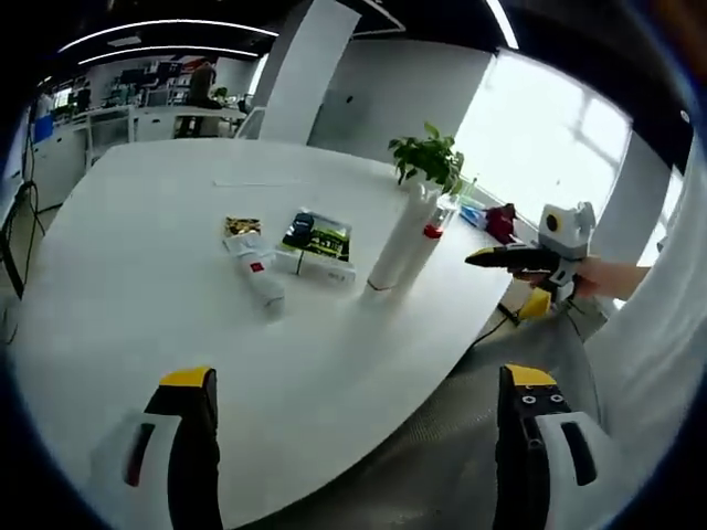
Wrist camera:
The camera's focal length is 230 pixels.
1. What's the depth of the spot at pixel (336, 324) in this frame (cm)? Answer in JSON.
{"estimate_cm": 28.6}
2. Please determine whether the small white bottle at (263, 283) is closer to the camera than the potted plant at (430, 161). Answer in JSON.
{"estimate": true}
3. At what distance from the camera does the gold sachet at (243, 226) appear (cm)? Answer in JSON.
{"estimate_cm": 37.2}
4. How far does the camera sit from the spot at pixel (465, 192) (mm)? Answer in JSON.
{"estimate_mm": 1538}
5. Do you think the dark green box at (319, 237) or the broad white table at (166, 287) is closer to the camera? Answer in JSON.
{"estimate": "broad white table"}
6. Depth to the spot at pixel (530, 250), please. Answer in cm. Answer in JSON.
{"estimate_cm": 27.2}
